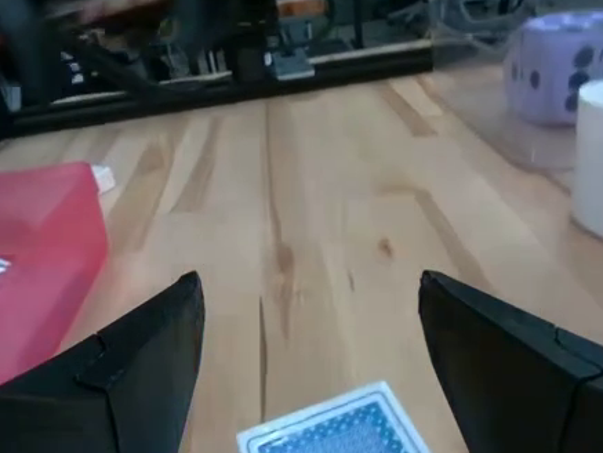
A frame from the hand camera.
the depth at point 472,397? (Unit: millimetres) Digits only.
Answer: 86
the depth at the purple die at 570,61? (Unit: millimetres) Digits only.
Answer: 373
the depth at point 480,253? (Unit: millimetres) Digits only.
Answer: 284
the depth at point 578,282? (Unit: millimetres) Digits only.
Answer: 254
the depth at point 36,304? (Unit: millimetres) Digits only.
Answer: 222
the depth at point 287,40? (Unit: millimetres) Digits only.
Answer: 642
